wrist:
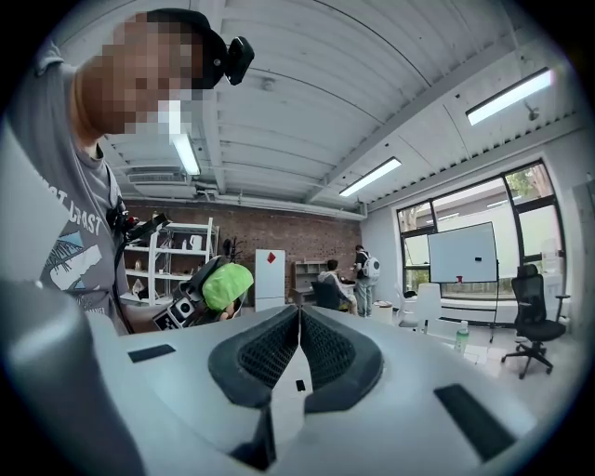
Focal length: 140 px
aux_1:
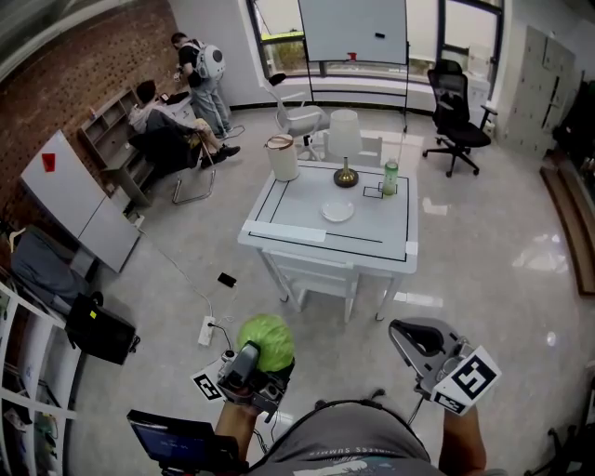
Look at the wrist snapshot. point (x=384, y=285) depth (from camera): 3.25 m
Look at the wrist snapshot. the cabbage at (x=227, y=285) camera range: 0.22 m
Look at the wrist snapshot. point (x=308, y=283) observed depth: 3.17 m
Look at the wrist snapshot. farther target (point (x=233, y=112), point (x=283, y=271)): point (x=283, y=271)
